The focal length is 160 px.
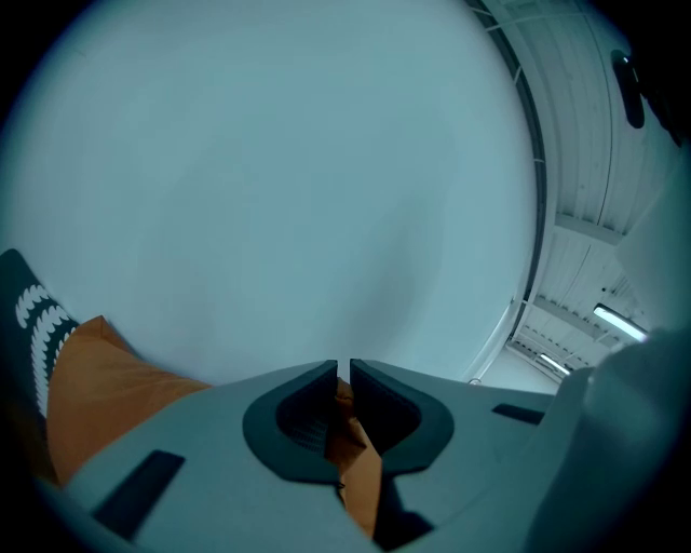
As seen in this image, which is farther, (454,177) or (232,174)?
(454,177)

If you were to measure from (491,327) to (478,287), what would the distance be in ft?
3.182

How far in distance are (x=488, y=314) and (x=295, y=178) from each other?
1.246m

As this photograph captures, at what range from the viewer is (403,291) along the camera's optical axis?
0.346 metres

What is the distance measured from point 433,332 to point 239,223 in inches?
23.24

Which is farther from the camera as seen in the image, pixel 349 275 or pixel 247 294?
pixel 349 275

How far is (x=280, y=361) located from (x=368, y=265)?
237 mm

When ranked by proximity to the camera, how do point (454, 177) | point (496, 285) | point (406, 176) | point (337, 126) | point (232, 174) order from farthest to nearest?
point (496, 285)
point (454, 177)
point (406, 176)
point (337, 126)
point (232, 174)

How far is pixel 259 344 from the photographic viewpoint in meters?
0.241

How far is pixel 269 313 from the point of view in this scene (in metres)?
0.233

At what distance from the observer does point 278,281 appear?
22.3 cm

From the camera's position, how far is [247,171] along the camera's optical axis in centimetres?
15.9

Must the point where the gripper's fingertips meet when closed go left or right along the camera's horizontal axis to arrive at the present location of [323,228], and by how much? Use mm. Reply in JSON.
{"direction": "left", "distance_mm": 38}

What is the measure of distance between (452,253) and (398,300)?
0.211m

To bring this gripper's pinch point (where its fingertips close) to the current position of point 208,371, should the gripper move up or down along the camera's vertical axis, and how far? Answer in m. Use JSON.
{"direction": "down", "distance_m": 0.109}

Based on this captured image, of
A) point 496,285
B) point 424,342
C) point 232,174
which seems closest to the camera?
point 232,174

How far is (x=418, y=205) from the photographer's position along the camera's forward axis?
0.941 feet

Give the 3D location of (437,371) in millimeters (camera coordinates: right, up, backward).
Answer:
(482, -484, -713)

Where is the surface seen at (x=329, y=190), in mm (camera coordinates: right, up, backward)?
(-21, 121, -211)

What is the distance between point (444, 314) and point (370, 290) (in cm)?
35.4

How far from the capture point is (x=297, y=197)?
196mm

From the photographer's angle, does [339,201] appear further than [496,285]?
No

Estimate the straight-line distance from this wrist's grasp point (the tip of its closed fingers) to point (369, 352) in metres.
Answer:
0.295

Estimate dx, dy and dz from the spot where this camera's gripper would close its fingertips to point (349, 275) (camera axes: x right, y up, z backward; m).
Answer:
(0.000, 0.056, -0.162)

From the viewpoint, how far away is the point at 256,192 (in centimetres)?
17.3

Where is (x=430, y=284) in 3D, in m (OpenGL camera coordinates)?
(0.217, -0.017, -0.387)

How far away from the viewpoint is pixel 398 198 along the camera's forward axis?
0.861 feet
